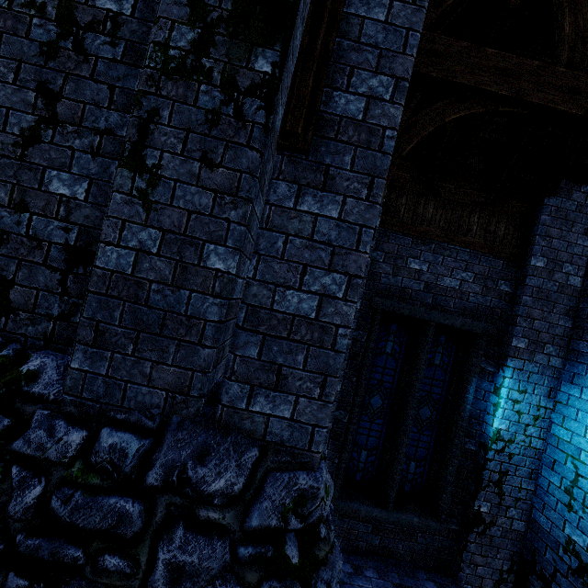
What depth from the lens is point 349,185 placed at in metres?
2.14

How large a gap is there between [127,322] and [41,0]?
2.71 meters

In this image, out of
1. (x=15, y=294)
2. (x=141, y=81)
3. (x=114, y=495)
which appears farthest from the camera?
(x=15, y=294)

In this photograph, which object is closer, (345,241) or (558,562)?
(345,241)

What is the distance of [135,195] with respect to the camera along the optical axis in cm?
210

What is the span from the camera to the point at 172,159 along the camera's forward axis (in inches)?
82.9

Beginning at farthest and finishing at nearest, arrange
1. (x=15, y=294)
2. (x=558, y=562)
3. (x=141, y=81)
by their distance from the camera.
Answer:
1. (x=558, y=562)
2. (x=15, y=294)
3. (x=141, y=81)

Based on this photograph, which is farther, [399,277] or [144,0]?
[399,277]

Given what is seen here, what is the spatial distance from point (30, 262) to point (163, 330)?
4.31ft

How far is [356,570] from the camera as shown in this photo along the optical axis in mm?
5004

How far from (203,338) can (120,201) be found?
1139mm

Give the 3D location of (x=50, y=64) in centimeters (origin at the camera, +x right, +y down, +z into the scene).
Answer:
(-196, -185, 237)

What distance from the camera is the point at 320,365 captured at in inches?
83.8

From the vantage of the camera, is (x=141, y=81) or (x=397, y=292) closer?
(x=141, y=81)

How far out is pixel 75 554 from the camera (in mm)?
1757

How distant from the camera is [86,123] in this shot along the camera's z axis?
2.38 m

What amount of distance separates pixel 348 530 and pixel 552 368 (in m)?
4.72

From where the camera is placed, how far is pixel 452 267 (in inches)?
217

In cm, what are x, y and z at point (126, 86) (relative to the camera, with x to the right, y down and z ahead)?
(-136, -168, 238)

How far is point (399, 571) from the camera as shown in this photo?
204 inches

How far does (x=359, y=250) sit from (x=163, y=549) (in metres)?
2.30

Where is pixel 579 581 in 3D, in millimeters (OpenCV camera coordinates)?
(4241, 4269, 4371)

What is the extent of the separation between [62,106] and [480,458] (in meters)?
7.57
